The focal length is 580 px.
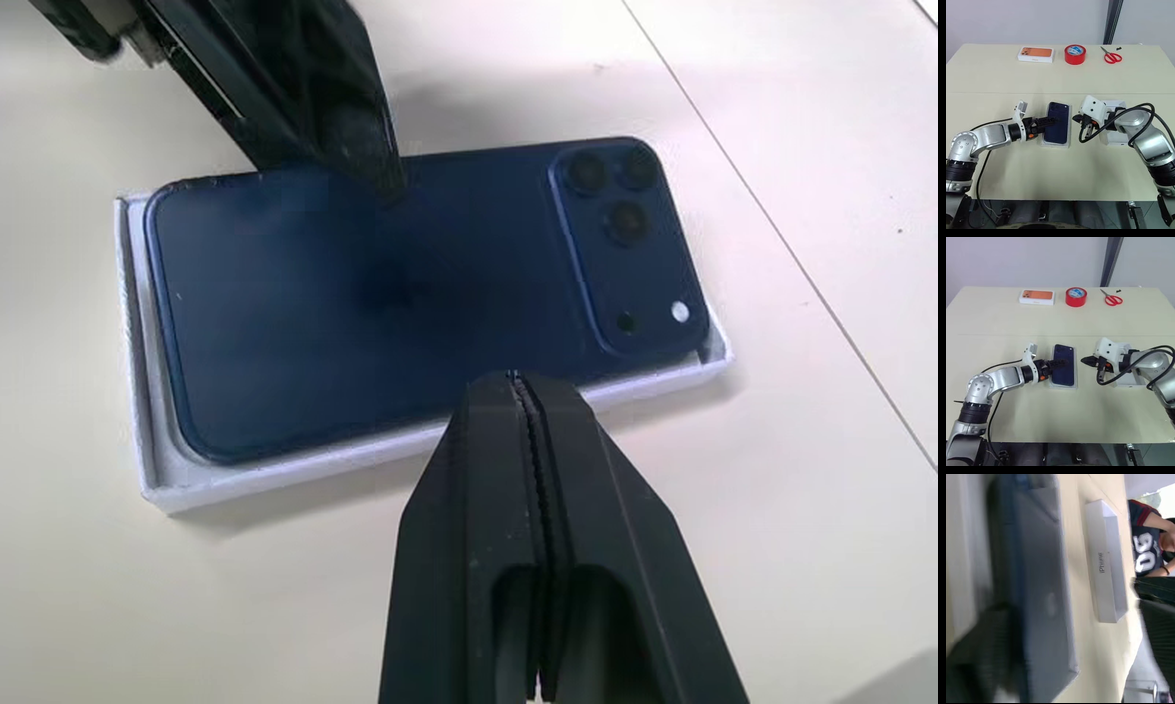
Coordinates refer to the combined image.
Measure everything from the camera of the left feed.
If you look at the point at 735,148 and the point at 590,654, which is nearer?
the point at 590,654

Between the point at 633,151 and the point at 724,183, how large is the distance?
0.248 ft

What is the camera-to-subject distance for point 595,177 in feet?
0.636

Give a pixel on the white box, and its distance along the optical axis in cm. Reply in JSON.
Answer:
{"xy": [144, 441], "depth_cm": 14.5}

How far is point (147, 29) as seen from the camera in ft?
0.378

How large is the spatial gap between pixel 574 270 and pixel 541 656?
0.136 metres

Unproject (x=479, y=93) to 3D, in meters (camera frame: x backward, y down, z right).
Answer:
(-0.234, -0.105, 0.007)

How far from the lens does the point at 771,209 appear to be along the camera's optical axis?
0.256 metres

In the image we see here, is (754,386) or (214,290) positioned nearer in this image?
(214,290)

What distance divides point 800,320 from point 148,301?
0.240 meters

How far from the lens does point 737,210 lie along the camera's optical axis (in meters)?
0.251

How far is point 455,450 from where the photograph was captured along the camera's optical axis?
0.072 metres

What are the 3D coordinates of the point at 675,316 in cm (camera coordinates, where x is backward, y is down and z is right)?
(-19.3, -1.2, 7.2)

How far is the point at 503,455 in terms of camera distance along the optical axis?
0.069 metres

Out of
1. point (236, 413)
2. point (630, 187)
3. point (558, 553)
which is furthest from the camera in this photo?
point (630, 187)

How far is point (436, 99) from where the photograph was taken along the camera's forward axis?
0.225 meters

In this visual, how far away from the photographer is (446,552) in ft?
0.197

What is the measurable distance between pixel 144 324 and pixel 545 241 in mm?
117
